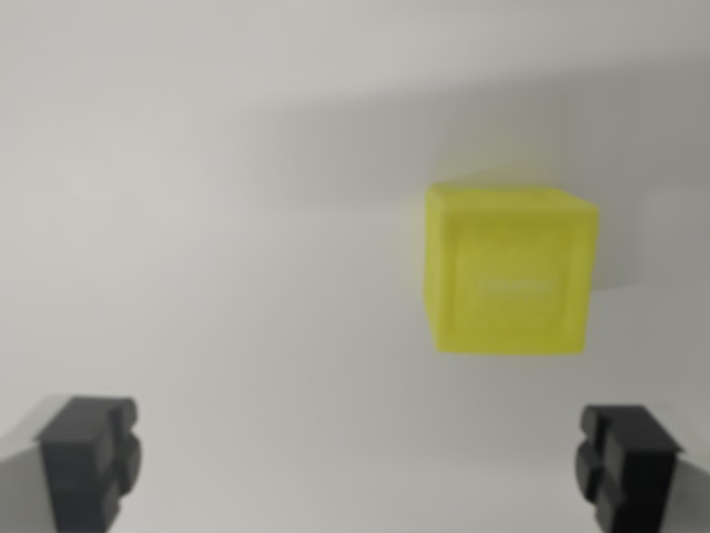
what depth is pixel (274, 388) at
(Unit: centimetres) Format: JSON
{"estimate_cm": 26.9}
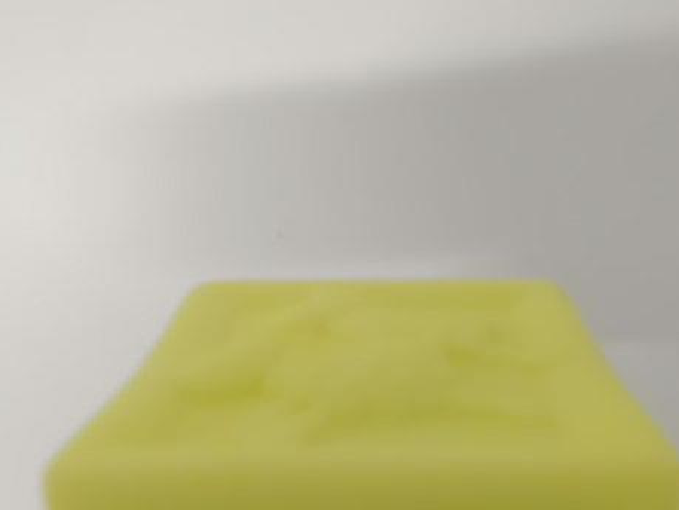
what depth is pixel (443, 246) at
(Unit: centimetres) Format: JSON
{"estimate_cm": 18.2}
